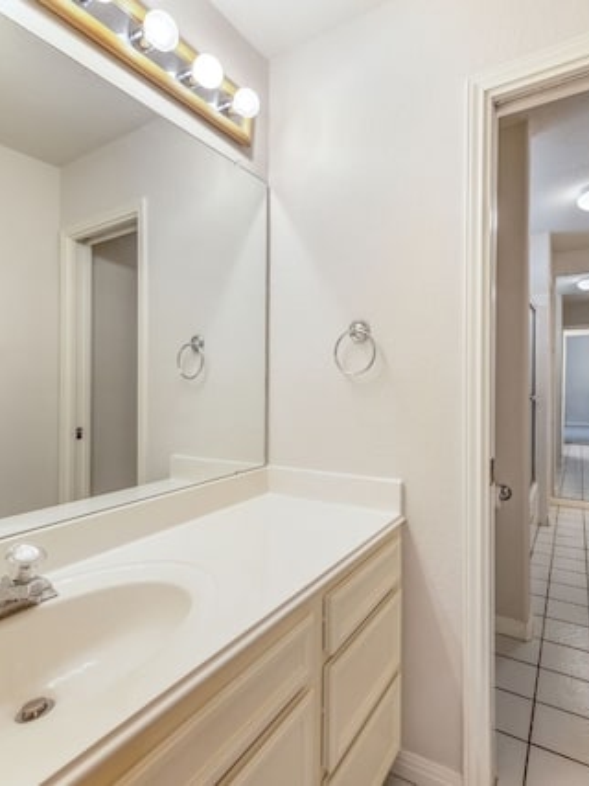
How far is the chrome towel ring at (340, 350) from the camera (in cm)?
136.6
